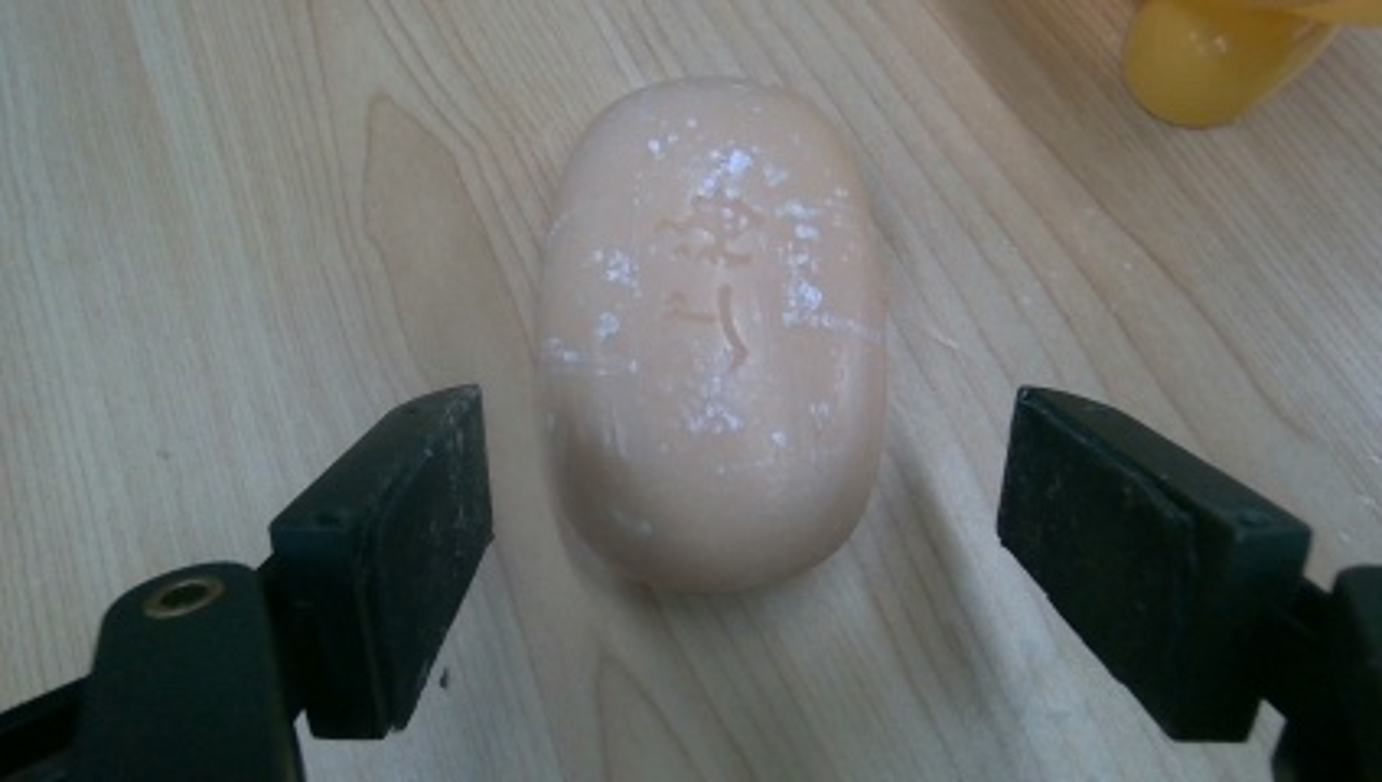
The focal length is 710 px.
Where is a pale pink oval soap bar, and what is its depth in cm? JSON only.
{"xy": [712, 327], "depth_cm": 10.7}
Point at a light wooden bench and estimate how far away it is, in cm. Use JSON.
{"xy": [197, 246], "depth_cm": 14.9}
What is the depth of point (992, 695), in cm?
11.6
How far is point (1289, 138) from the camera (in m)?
0.141
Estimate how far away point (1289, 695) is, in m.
0.062
